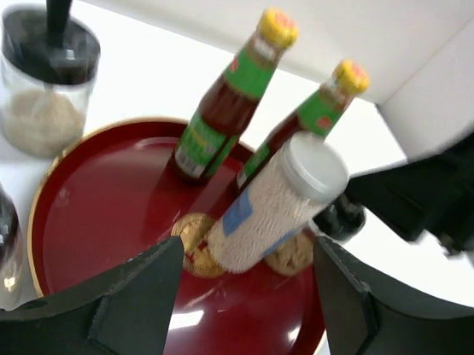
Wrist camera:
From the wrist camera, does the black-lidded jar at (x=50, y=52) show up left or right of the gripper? Left
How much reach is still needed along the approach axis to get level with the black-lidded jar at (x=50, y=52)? 14.9 cm
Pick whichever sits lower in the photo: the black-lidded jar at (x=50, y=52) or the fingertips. The fingertips
